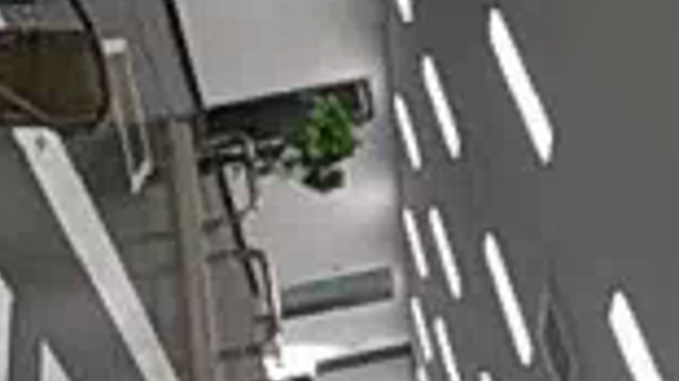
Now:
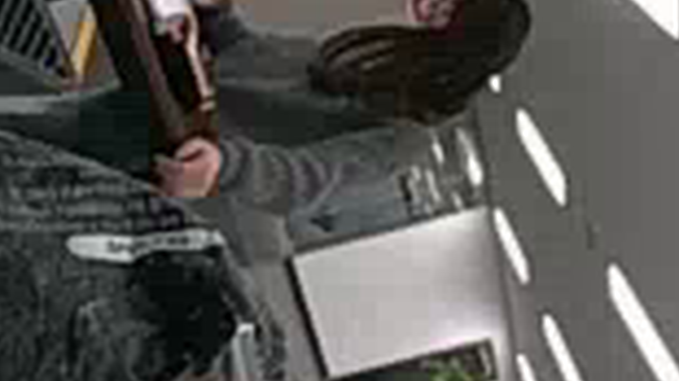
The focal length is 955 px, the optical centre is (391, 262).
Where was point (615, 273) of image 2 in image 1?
[496, 19]
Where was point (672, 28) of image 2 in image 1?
out of view
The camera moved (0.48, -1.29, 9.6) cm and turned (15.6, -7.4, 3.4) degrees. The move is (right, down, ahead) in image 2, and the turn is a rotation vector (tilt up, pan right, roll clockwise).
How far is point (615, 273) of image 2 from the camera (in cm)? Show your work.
Match in image 1: (496, 19)
Lens distortion: small
With the camera's turn undone = (496, 19) rotated by (-15.6, 7.4, -3.4) degrees = (612, 273)
Disparity in x = 612 - 615 = -3 px, too small to triangulate
Estimated depth ~ 625.8 cm
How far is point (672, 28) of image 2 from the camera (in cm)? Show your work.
Match in image 1: out of view, so can't triangulate
Estimated depth ~ 446.9 cm
